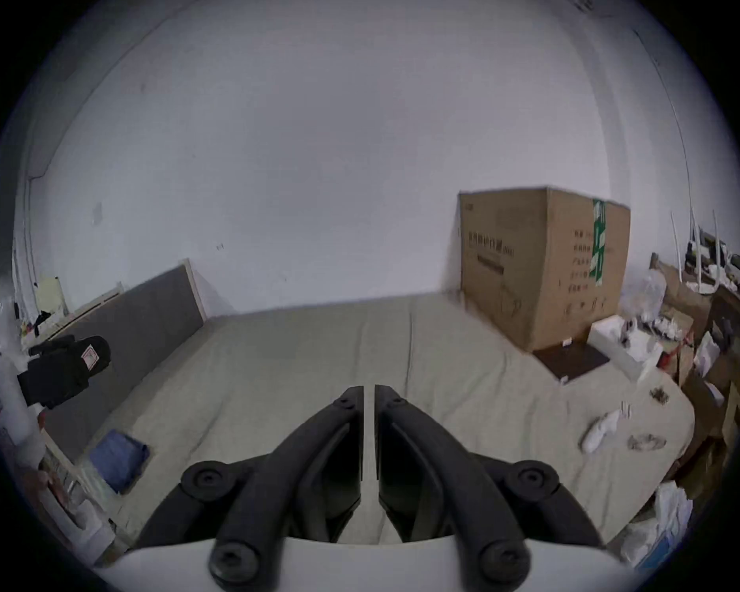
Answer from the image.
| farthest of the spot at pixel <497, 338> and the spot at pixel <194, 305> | spot at pixel <194, 305> |
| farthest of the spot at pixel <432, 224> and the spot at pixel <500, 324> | spot at pixel <432, 224> |
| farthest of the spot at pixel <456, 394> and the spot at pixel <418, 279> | spot at pixel <418, 279> |
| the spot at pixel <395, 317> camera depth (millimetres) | 923 |
